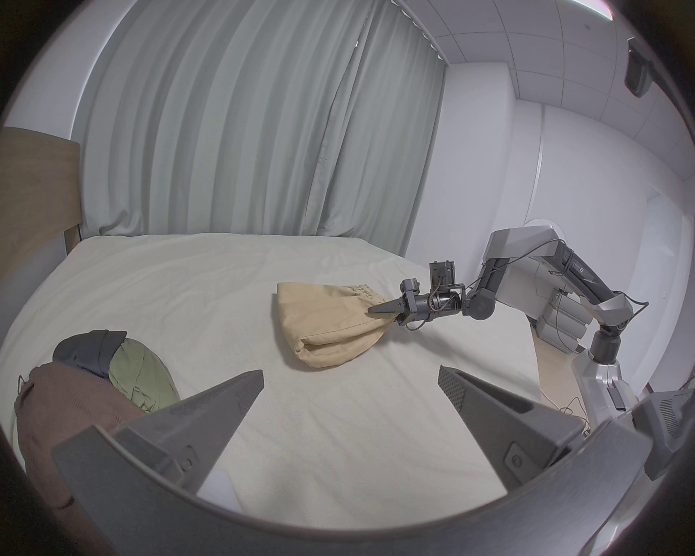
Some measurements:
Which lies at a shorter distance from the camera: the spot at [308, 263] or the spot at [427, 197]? spot at [308, 263]
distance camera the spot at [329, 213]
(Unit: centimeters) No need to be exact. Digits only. 142
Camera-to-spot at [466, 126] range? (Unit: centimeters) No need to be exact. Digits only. 148
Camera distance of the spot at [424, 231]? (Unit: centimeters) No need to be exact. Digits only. 206
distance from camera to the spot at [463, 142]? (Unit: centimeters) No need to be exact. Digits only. 155
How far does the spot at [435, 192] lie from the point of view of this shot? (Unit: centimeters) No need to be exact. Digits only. 189
